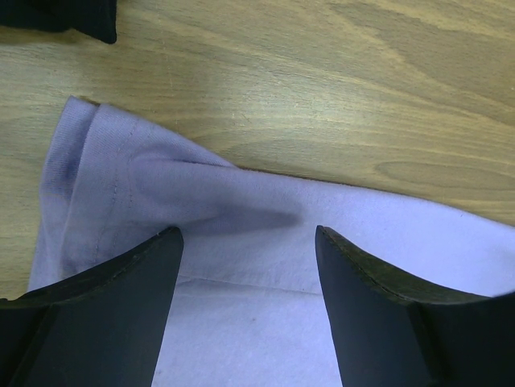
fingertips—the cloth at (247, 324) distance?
6.8 cm.

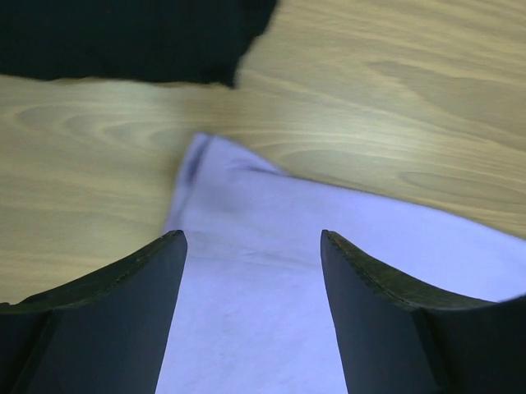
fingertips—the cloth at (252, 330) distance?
14.5 cm.

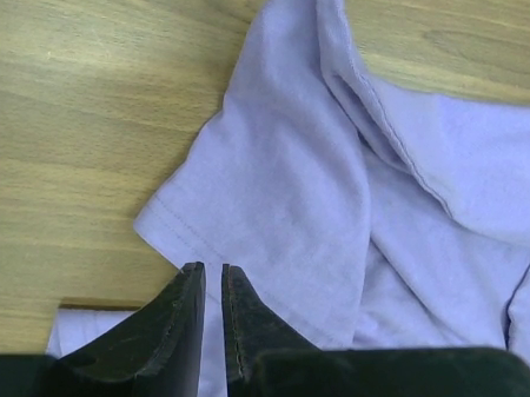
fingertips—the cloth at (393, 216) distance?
14.9 cm.

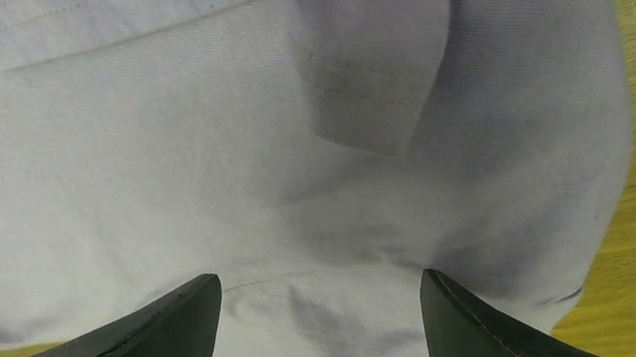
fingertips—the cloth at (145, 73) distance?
8.9 cm.

